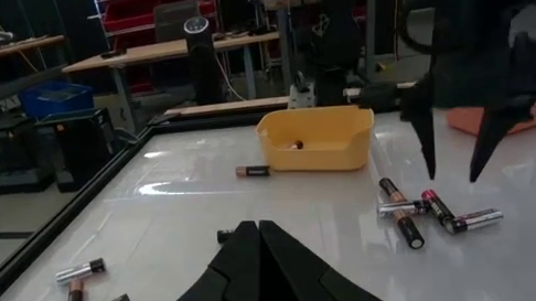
1. Does the yellow tray at <331, 128> span less than 30 cm in width? Reply YES or NO.
YES
2. Which horizontal direction does the yellow tray at <331, 128> take toward the battery at <475, 221> in this image, right or left?
Right
3. If the gripper picked up the yellow tray at <331, 128>, would it bring it closer to the camera or farther from the camera to place it at the battery at <475, 221>?
Closer
4. in the photo, does the yellow tray at <331, 128> have to go down or up to get to the battery at <475, 221>?
Down
